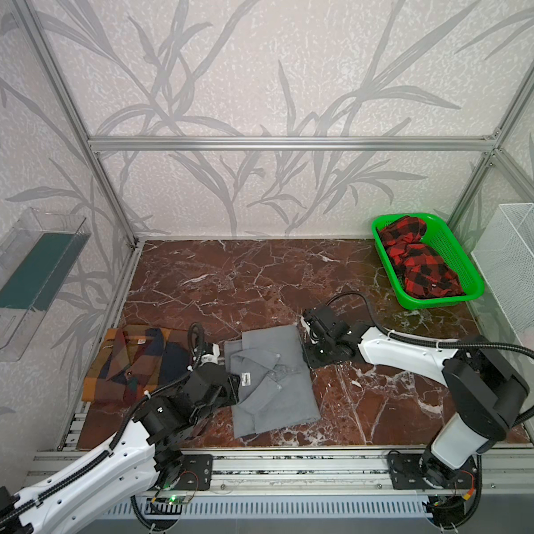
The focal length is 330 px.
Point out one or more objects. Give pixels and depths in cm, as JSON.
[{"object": "green plastic basket", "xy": [438, 236], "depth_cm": 118.2}, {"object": "aluminium front rail", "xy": [234, 472], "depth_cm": 76.7}, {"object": "aluminium cage frame", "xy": [97, 144], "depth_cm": 96.2}, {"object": "red black plaid shirt", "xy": [423, 273], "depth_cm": 106.2}]
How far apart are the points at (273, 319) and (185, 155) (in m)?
0.583
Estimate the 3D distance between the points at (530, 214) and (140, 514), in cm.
115.6
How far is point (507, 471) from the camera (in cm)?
77.2
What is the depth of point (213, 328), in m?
1.012
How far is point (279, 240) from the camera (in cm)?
125.4
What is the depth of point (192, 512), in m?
0.714
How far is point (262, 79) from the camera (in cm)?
85.8
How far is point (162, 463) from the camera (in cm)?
63.9
